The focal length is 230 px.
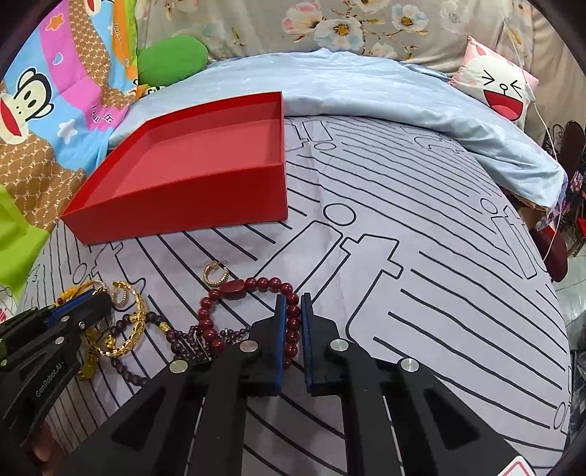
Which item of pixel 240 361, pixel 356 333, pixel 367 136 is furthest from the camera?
pixel 367 136

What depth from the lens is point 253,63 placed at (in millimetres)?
682

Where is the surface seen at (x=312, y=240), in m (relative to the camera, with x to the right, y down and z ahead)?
(0.013, -0.005, 0.162)

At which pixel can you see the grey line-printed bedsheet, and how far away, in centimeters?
(421, 256), 14.6 centimeters

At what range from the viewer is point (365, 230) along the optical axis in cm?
16.5

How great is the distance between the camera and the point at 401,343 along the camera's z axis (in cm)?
11.1

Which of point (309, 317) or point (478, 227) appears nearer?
point (309, 317)

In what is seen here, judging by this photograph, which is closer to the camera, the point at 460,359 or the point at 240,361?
the point at 240,361

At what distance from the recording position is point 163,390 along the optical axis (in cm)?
5.2

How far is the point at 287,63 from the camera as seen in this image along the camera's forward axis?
607 mm

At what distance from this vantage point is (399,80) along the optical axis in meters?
0.47

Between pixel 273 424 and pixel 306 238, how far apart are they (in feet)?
0.40

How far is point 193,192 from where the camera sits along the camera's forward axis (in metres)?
0.14

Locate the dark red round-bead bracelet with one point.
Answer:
(256,286)

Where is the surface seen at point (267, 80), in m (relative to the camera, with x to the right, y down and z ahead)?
(-0.060, -0.368, 0.404)

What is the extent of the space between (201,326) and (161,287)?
5.4 cm

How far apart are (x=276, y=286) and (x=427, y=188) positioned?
177mm

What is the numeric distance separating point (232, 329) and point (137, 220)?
0.12 meters

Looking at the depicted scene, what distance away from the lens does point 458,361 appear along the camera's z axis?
9.7cm
